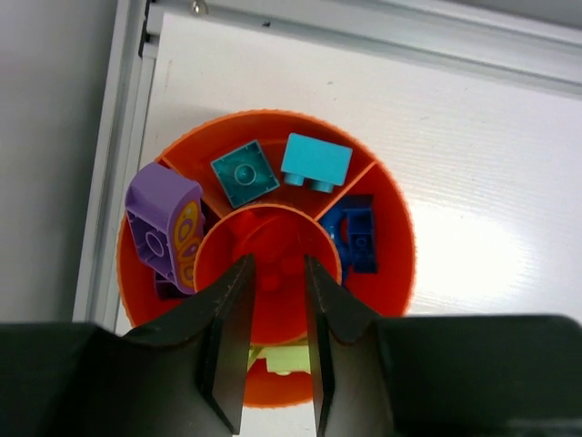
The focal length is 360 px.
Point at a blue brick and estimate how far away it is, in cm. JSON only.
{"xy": [320, 161], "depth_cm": 17.4}
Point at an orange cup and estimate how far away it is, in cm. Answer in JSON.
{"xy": [183, 158], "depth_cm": 18.3}
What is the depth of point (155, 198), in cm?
15.4
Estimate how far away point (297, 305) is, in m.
0.179
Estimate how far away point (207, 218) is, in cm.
17.4
